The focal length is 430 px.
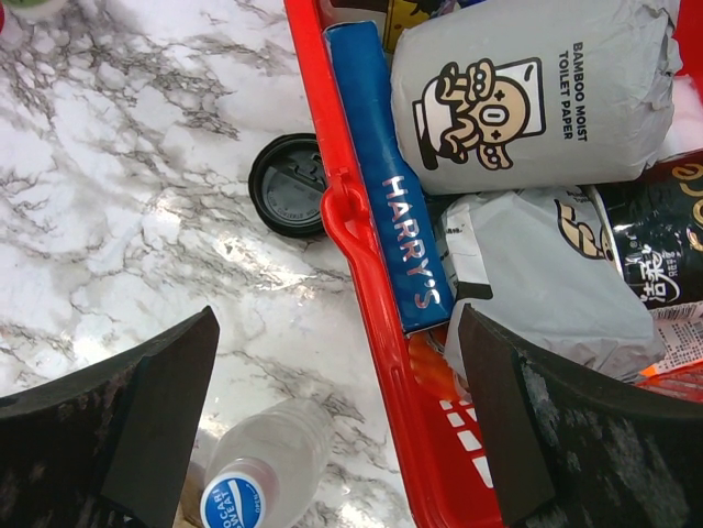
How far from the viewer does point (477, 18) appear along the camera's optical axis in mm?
209

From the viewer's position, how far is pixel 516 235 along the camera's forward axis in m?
0.232

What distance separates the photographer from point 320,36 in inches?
8.13

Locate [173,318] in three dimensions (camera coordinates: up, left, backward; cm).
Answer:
(-5.0, 17.5, -41.4)

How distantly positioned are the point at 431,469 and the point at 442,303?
3.52 inches

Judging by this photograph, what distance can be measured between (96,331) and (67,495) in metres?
0.395

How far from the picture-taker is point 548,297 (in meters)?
0.213

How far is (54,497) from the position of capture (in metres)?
0.070

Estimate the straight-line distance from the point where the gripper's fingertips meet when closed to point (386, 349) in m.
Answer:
0.029

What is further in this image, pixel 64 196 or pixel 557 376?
pixel 64 196

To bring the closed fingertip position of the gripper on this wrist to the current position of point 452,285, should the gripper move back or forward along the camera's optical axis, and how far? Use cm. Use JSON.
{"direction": "forward", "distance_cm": 8.0}

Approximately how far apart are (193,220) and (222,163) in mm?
67

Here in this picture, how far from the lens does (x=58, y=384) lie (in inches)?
3.45

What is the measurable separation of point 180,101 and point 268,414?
361mm

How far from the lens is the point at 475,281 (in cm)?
22.6

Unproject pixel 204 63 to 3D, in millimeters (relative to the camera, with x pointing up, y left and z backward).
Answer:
(224, 166, -473)

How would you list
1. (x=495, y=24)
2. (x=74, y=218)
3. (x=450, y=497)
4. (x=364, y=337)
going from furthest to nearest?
(x=74, y=218), (x=364, y=337), (x=495, y=24), (x=450, y=497)

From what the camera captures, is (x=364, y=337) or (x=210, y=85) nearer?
(x=364, y=337)

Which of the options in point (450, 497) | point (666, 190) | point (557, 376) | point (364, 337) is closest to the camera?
point (557, 376)

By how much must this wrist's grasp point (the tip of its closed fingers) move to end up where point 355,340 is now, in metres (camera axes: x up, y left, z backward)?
(-0.050, -0.007, -0.258)

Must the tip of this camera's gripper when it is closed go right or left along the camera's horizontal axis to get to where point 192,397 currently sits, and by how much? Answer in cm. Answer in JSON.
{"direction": "left", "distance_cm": 4.2}

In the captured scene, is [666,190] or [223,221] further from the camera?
[223,221]

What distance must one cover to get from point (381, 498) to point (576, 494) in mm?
346

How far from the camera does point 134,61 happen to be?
1.560 ft

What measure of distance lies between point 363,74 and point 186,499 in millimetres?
335

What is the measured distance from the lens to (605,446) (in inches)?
2.49

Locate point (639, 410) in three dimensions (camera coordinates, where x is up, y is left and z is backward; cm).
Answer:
(-2.1, -4.1, -6.2)
